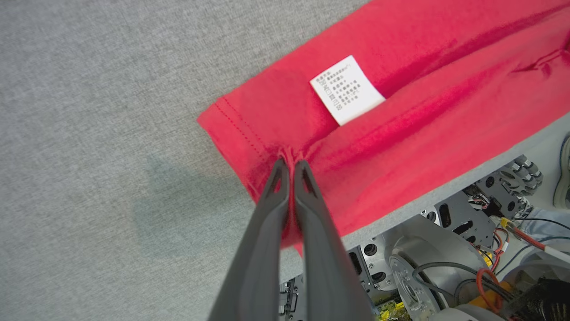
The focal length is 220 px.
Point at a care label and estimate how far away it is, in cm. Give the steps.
Pixel: (347, 88)
Endpoints: (331, 66), (362, 113)
Span in pixels = √((362 - 331)² + (113 - 66)²) = 56 px
Real span ≈ 3.4 cm
Depth = focal length × real span / span in pixels = 220 × 3.4 / 56 = 13.4 cm
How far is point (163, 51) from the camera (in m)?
0.113
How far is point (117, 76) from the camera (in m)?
0.112
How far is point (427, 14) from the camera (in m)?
0.134
